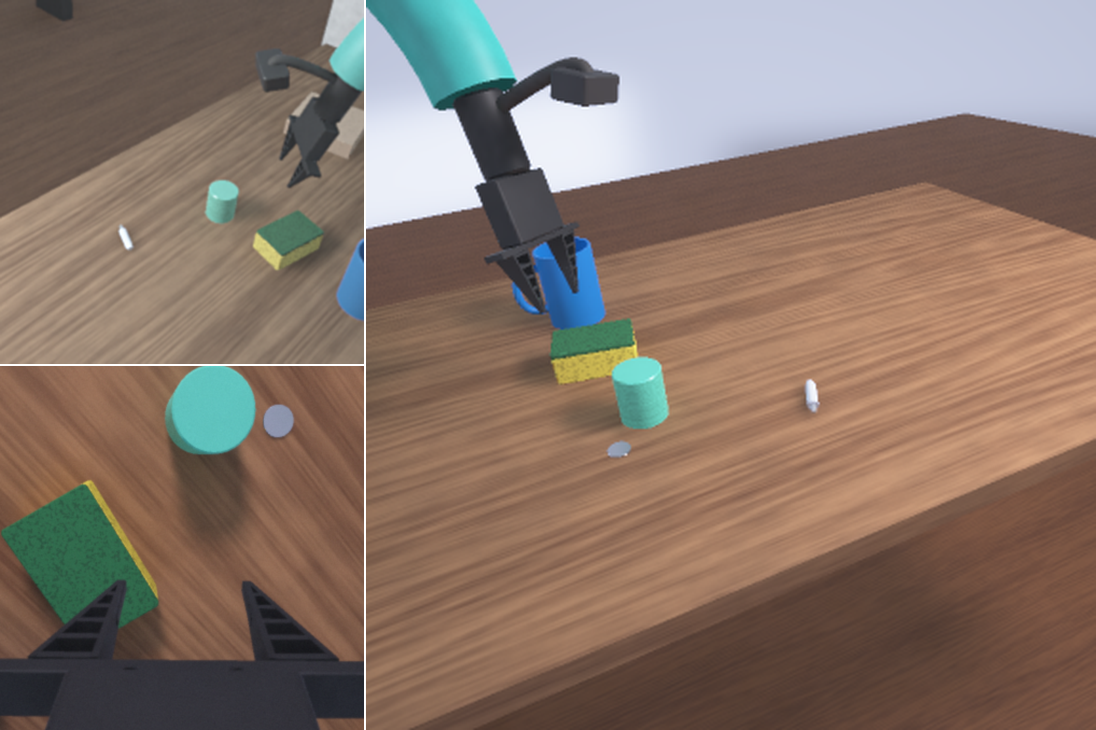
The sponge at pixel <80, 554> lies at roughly 25.5 cm from the camera.
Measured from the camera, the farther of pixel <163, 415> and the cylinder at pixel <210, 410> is pixel <163, 415>.
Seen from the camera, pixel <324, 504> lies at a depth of 30.7 cm.
